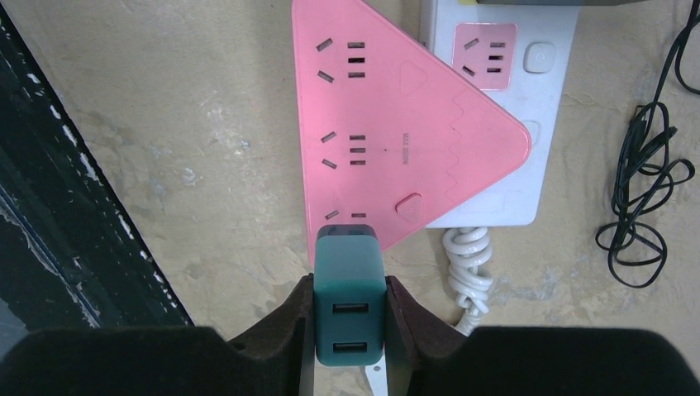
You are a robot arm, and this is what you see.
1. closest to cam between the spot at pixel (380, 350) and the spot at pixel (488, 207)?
I'd say the spot at pixel (380, 350).
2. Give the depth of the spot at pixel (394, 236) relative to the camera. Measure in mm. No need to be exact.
198 mm.
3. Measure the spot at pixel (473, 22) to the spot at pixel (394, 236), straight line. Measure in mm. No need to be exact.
Close to 118 mm.
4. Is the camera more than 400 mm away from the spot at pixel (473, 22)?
no
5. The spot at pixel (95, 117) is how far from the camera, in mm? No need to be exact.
That's 224 mm.
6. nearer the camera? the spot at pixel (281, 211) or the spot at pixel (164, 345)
The spot at pixel (164, 345) is closer.
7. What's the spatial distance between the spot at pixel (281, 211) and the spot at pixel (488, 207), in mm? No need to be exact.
139 mm
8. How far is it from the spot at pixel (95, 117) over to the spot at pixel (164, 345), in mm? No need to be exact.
About 246 mm apart.
